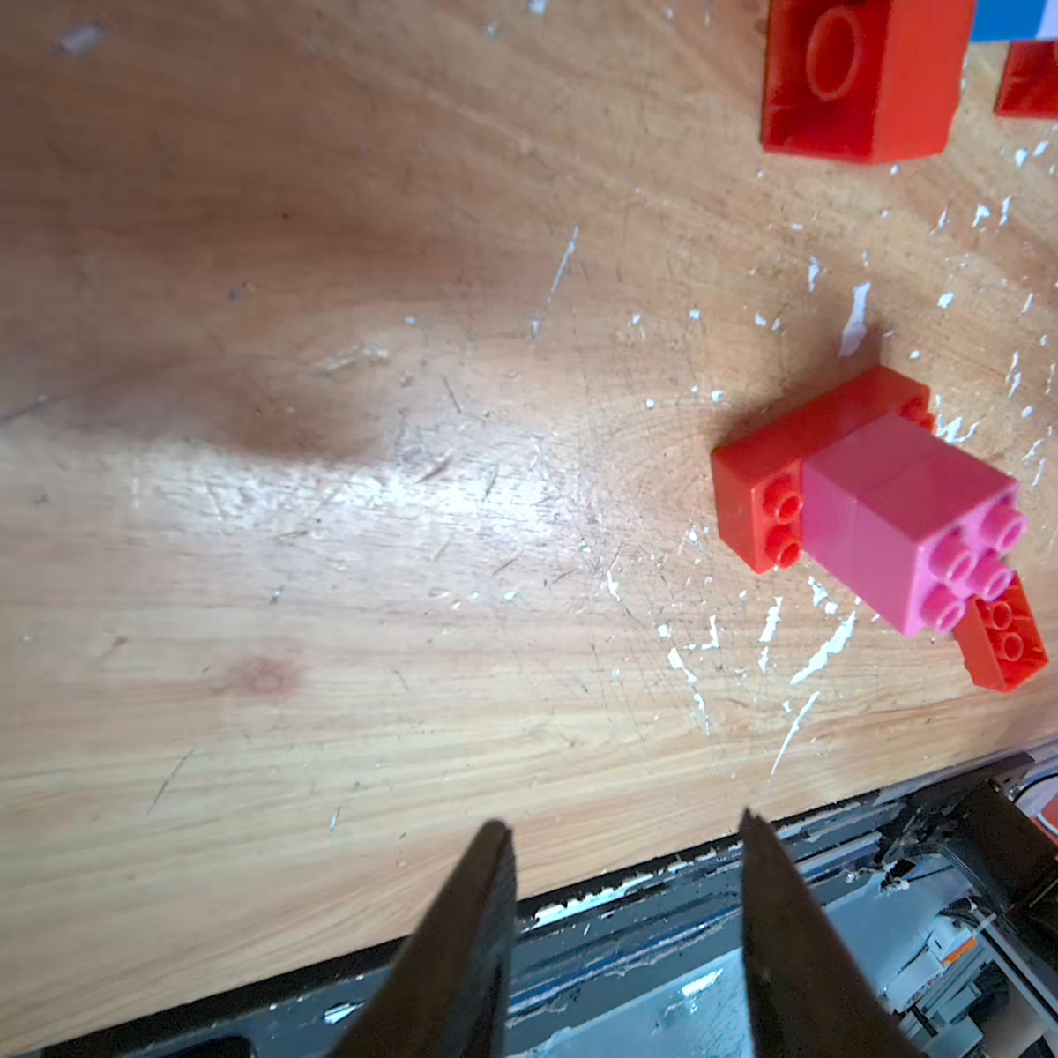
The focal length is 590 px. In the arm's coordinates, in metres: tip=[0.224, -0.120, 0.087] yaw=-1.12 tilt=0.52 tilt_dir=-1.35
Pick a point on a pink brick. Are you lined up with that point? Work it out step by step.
Pink brick: at (910, 519)
Where the gripper would land: (476, 582)
Error right in the image ≈ 0.086 m
Error up in the image ≈ 0.019 m
Image right, in the arm's axes = (cos(yaw), sin(yaw)) = (cos(-1.12), sin(-1.12)) = (0.436, -0.900)
Image up, in the arm's axes = (-sin(yaw), cos(yaw)) = (0.900, 0.436)
Move = error right × image right + error up × image up = 0.086 × (0.436, -0.900) + 0.019 × (0.900, 0.436) = (0.055, -0.069) m
New position = tip + move = (0.224, -0.120) + (0.055, -0.069) = (0.279, -0.189) m
Distance to move = √(0.055² + (-0.069)²) = 0.088 m
Lined up (within 0.02 m)? 0.088 ≥ 0.02, so no
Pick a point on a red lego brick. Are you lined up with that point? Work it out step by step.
Red lego brick: at (863, 60)
Where the gripper would land: (476, 582)
Error right in the image ≈ 0.073 m
Error up in the image ≈ 0.099 m
Image right, in the arm's axes = (cos(yaw), sin(yaw)) = (cos(-1.12), sin(-1.12)) = (0.436, -0.900)
Image up, in the arm's axes = (-sin(yaw), cos(yaw)) = (0.900, 0.436)
Move = error right × image right + error up × image up = 0.073 × (0.436, -0.900) + 0.099 × (0.900, 0.436) = (0.121, -0.023) m
New position = tip + move = (0.224, -0.120) + (0.121, -0.023) = (0.345, -0.143) m
Distance to move = √(0.121² + (-0.023)²) = 0.123 m
Lined up (within 0.02 m)? 0.123 ≥ 0.02, so no
